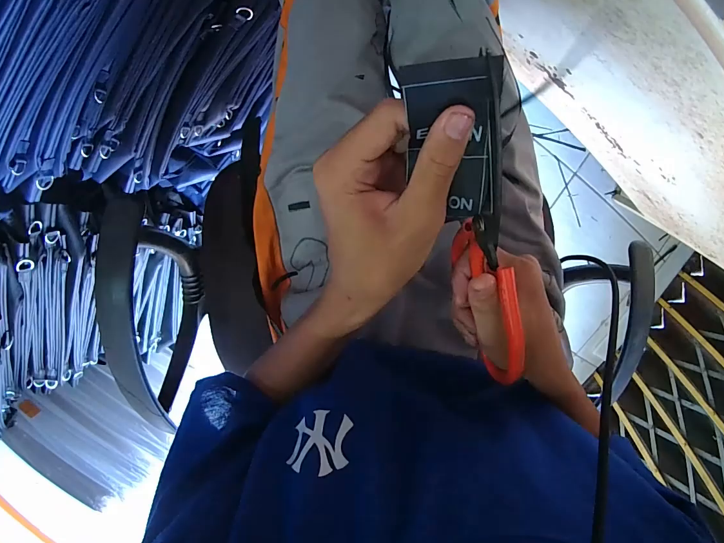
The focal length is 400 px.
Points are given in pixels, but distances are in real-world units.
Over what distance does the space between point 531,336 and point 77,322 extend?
69.1 cm

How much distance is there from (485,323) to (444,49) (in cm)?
25.3

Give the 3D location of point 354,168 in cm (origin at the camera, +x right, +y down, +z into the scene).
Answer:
(-0.4, -4.7, 17.7)

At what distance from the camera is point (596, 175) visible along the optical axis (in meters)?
0.851

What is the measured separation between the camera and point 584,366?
1.083 m

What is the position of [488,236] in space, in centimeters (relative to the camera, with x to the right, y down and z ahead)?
(7.0, -1.9, 21.1)

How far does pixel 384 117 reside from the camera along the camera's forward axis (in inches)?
6.59

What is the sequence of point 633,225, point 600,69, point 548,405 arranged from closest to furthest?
point 548,405 < point 600,69 < point 633,225

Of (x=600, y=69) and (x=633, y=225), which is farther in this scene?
(x=633, y=225)

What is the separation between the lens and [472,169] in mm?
184

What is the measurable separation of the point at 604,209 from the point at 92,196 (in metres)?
1.120

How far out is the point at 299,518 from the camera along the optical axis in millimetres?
179

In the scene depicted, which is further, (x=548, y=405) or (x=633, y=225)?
(x=633, y=225)

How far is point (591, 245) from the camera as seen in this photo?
92.8 centimetres

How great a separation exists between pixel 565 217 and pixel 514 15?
0.633 metres

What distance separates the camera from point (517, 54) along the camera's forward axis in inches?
19.80

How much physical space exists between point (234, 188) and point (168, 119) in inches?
6.68

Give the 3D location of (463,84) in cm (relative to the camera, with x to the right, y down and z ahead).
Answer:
(4.4, -8.3, 15.8)

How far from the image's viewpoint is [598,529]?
12.7cm

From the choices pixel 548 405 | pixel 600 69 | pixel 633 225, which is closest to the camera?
pixel 548 405

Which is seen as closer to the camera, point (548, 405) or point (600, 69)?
point (548, 405)

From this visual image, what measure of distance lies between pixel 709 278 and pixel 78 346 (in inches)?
64.13

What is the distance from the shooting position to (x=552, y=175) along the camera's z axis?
86.6 centimetres
